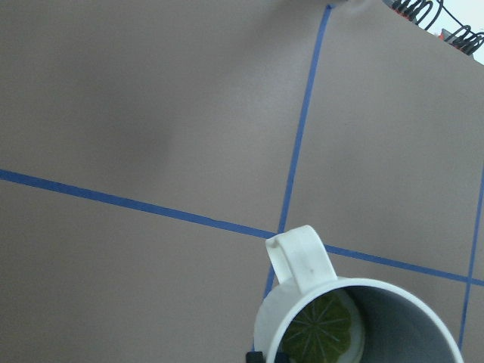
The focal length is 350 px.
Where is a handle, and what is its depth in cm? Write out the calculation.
Position in the image: (296, 251)
Edge pixels: (287, 231), (311, 288)
Apparent size = √((311 − 287)² + (288 − 231)²) = 62 px
Real size ≈ 3.1 cm
Depth = focal length × real size ÷ apparent size = 350 × 3.1 ÷ 62 = 17.5 cm
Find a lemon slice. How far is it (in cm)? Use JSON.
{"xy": [325, 333], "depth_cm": 22.1}
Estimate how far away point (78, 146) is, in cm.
38.2
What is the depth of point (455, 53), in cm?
63.1
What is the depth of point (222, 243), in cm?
44.2
